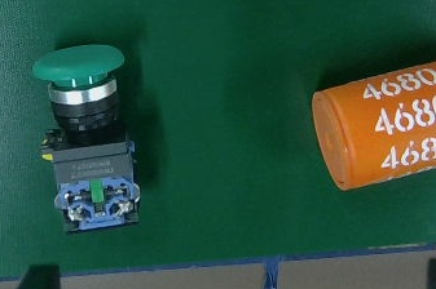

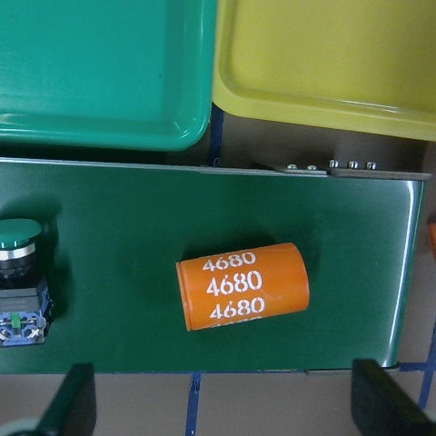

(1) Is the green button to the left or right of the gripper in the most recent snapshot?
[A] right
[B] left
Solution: [B]
